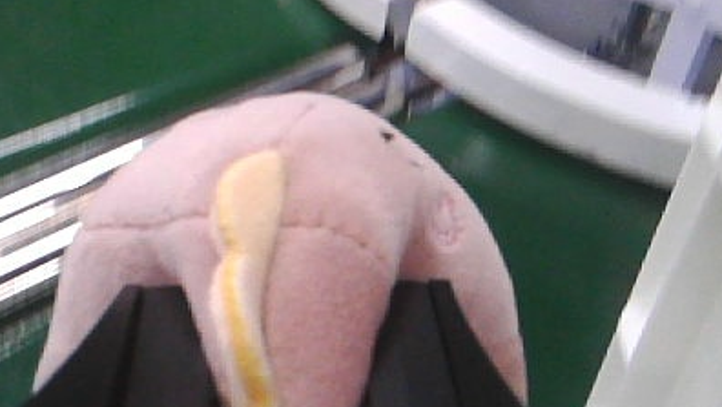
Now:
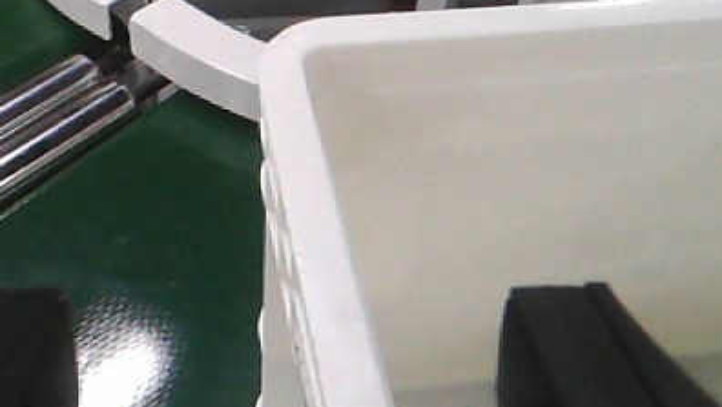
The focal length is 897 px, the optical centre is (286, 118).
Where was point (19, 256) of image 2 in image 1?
hidden
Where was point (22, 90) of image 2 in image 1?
[291, 74]
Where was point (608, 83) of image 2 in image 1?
out of view
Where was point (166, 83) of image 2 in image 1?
[438, 87]
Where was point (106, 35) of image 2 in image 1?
[377, 31]
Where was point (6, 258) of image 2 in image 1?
hidden
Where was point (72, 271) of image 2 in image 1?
hidden
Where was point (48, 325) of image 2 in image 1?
on the gripper
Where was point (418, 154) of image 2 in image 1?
out of view
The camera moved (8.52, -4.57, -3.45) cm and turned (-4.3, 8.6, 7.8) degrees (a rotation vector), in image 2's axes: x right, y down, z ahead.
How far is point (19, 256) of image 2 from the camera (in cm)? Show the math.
Match in image 1: hidden, so can't triangulate
Depth by eye ~ 49.6 cm
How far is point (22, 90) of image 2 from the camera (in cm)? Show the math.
Match in image 1: (291, 74)
Lens distortion: small
Without the rotation = (291, 74) rotated by (4.3, -8.6, -7.8) degrees = (145, 14)
Disparity in x = 145 - 22 = 123 px
Pixels from centre = 145 - 286 = -141 px
Depth = (focal length * move right - pixels from centre * move ahead) / disparity = (897 * 8.52 - (-141) * (-3.45)) / 123 = (7642.44 - 486.45) / 123 = 7155.99 / 123 = 58.2 cm
